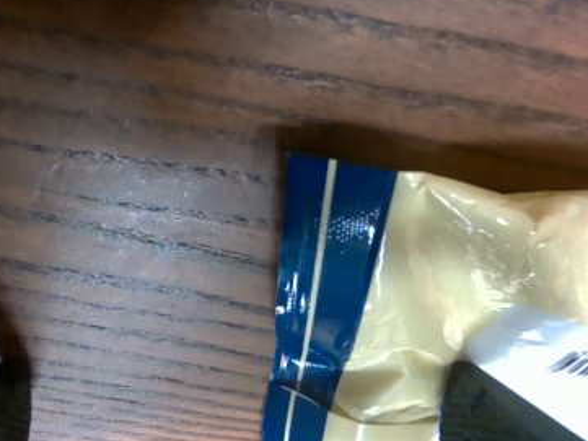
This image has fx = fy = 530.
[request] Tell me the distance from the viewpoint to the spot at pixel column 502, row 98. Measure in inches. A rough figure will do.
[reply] 3
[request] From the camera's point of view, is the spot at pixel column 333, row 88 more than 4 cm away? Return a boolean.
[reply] true
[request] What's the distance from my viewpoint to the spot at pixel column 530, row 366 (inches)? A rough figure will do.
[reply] 4
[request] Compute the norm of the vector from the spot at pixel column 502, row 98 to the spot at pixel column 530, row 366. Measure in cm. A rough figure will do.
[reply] 5
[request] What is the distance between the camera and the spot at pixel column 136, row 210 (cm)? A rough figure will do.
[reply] 7
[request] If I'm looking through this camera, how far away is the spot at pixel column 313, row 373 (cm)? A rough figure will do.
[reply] 10
